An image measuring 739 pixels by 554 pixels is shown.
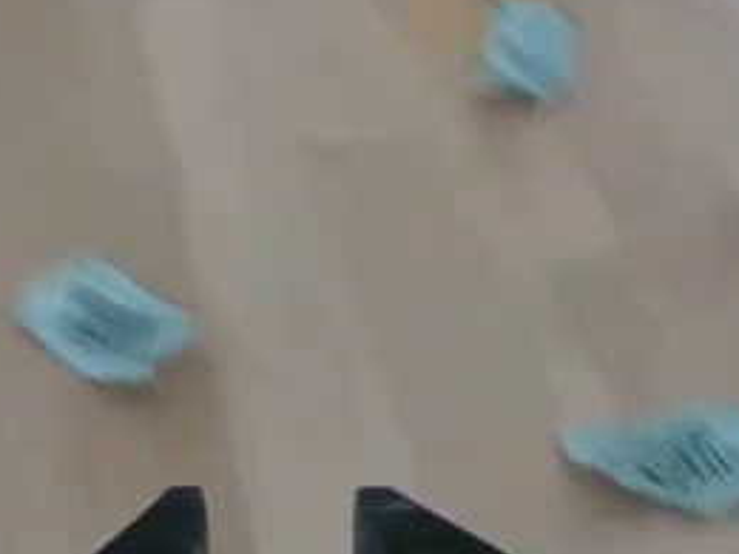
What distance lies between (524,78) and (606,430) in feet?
0.486

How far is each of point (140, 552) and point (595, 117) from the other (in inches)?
11.96

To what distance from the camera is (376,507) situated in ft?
0.336

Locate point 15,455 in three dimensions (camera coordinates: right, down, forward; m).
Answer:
(-0.095, 0.048, 0.235)

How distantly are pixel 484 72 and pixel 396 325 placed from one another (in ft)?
0.412

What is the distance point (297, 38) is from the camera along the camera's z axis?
14.32 inches

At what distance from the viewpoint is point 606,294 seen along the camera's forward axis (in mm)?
304

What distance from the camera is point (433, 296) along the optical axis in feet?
0.961

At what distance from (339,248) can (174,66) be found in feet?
0.341

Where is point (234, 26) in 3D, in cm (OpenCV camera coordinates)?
(-5.3, -9.6, 36.3)

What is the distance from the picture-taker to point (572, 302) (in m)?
0.300

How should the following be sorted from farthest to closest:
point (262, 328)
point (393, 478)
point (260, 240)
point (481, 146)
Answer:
point (481, 146) > point (260, 240) > point (262, 328) > point (393, 478)

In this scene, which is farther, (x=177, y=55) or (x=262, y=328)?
(x=177, y=55)

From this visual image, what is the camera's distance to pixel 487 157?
335mm

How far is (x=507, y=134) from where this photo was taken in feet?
1.128

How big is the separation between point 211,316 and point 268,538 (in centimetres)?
7.3

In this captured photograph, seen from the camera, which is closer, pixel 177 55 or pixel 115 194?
pixel 115 194

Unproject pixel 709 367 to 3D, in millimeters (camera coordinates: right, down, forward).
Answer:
(97, 28, 291)

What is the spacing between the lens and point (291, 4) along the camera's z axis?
0.376 meters

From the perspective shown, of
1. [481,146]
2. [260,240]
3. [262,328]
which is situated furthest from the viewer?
[481,146]

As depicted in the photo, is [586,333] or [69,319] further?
[586,333]

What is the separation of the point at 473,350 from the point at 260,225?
7.8 centimetres

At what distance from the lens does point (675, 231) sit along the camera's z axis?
326 millimetres
